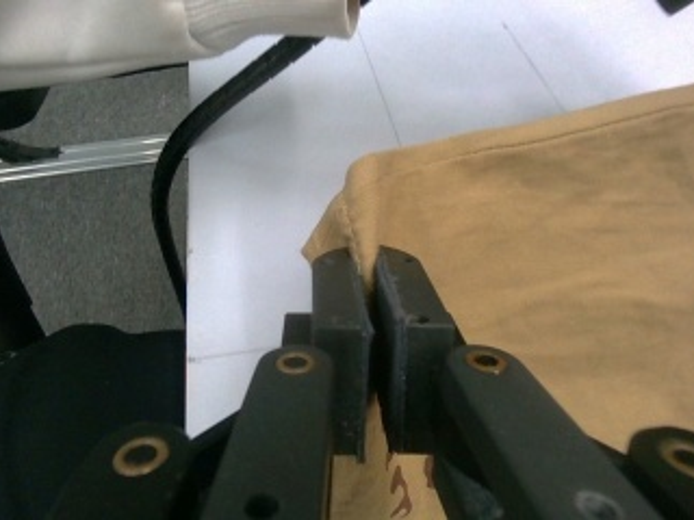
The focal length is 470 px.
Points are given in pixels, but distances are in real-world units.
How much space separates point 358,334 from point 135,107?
1.338m

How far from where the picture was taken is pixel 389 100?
0.260m

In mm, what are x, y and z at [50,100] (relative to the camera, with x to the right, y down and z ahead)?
(-799, -431, 1217)

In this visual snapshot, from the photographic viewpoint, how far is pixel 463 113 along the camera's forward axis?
0.839 ft

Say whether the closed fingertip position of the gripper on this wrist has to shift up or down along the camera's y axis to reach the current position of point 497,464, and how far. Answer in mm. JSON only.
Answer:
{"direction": "down", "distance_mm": 17}

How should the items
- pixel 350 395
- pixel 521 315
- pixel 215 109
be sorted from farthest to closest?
pixel 215 109, pixel 521 315, pixel 350 395

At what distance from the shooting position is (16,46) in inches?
7.22

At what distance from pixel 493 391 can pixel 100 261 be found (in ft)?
3.428

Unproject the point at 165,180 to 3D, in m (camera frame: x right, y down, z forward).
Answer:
(-0.092, -0.040, 0.233)

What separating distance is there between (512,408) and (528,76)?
0.850 feet

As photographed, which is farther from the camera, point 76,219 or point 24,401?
point 76,219

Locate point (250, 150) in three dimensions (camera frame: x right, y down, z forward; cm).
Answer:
(-4.9, -5.5, 23.4)

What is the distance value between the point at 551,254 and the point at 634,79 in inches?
6.45

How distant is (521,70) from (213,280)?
0.213 metres

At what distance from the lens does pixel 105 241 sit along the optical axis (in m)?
0.986

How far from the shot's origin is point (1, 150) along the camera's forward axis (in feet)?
3.425

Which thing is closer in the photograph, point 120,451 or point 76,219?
point 120,451

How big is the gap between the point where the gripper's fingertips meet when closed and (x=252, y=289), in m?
0.089

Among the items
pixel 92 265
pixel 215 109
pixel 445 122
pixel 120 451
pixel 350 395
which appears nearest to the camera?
pixel 120 451

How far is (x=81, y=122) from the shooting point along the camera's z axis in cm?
117.8

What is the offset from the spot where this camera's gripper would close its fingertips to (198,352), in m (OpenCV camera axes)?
(-0.058, 0.029, 0.064)

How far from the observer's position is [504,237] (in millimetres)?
179

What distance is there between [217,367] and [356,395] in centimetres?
10.9

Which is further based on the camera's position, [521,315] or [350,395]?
[521,315]

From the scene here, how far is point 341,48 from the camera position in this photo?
283 mm

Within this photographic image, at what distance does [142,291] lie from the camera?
93.0 cm

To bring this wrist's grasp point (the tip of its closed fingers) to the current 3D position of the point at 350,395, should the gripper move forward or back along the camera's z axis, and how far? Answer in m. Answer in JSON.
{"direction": "back", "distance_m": 0.035}
